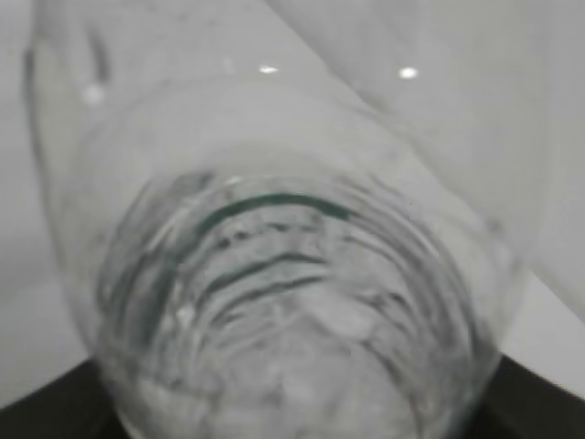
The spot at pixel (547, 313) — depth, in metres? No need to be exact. 0.40
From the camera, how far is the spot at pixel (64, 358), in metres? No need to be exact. 0.25
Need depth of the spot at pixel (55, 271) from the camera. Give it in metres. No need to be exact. 0.29
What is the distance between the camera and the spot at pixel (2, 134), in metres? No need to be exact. 0.35
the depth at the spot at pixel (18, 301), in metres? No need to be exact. 0.27
